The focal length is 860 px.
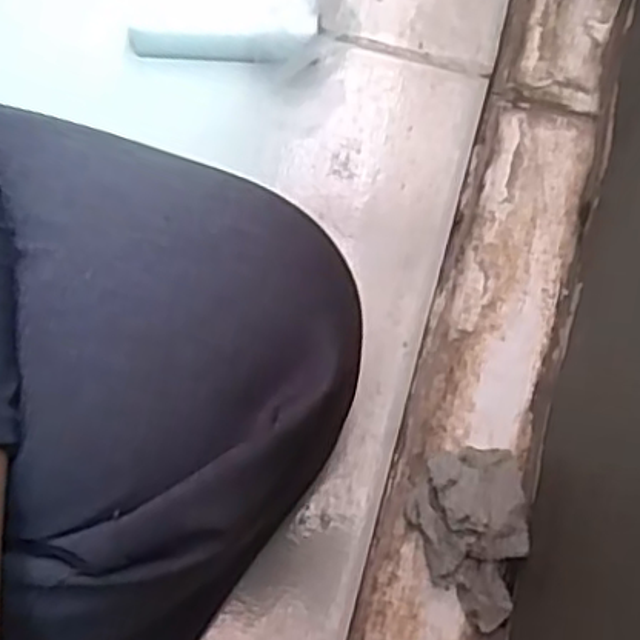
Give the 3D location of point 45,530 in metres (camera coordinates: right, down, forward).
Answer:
(-0.091, 0.069, 0.292)

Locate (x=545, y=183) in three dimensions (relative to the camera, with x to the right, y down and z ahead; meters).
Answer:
(0.128, -0.077, 0.482)

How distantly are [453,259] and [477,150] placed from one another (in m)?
0.068

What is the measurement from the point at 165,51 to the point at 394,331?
0.200 metres

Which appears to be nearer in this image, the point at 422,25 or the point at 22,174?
the point at 22,174

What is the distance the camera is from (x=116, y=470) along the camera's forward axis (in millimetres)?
289

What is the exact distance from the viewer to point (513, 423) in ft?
1.465

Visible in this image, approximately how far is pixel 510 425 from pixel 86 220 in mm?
243

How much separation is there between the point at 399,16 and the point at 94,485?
32.8 centimetres

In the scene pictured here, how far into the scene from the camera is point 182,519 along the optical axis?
0.962 feet

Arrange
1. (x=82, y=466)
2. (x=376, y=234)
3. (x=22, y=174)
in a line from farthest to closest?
1. (x=376, y=234)
2. (x=22, y=174)
3. (x=82, y=466)

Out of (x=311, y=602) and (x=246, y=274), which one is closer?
(x=246, y=274)

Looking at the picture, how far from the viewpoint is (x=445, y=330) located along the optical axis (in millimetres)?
462

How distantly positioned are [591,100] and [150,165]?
0.918ft

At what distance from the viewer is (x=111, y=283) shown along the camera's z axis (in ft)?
0.986

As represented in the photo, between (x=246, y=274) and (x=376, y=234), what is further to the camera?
(x=376, y=234)

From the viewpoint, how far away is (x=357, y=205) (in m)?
0.464

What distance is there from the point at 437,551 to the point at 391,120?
0.752 ft

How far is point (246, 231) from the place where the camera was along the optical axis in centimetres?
32.6

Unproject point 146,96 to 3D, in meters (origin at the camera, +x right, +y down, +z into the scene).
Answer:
(-0.107, -0.139, 0.538)

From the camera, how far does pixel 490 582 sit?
1.357 ft

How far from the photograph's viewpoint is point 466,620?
424 millimetres

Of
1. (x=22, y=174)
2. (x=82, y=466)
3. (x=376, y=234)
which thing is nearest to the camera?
(x=82, y=466)
